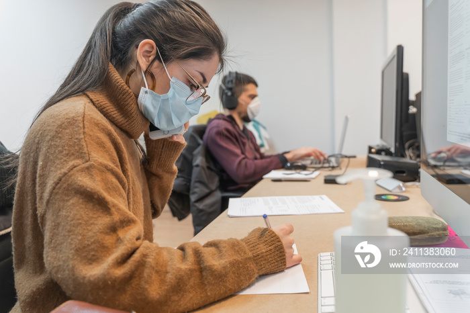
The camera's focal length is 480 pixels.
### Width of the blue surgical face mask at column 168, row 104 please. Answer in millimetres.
The physical width of the blue surgical face mask at column 168, row 104 comes out to 173 millimetres.

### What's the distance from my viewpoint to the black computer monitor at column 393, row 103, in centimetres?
Looking through the camera, the black computer monitor at column 393, row 103 is about 153.3 centimetres away.

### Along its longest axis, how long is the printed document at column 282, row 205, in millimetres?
A ruler laid along the printed document at column 282, row 205 would read about 292 millimetres.

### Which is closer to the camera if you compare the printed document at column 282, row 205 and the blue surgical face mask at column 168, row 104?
Checking the printed document at column 282, row 205 against the blue surgical face mask at column 168, row 104, the one with less depth is the blue surgical face mask.

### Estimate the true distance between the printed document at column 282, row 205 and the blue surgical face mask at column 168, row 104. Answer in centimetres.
In the real scene, the printed document at column 282, row 205 and the blue surgical face mask at column 168, row 104 are separated by 40.4 centimetres, point to point.

